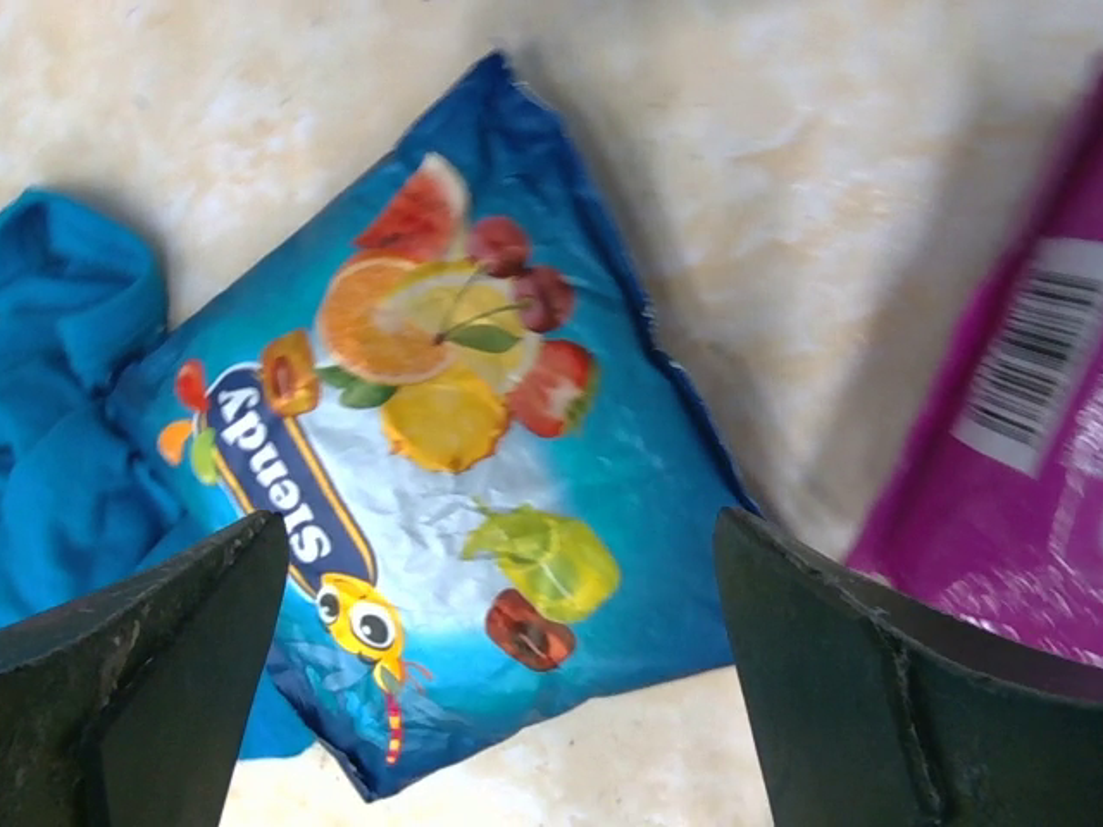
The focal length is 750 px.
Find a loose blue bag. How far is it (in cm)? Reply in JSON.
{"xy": [461, 431], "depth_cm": 22.4}
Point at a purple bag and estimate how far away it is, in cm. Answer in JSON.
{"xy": [1098, 431], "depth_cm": 14.6}
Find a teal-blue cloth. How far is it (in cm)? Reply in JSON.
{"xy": [12, 379], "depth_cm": 26.9}
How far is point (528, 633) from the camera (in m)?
0.23
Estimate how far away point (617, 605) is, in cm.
22.3
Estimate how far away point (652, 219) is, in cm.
23.2
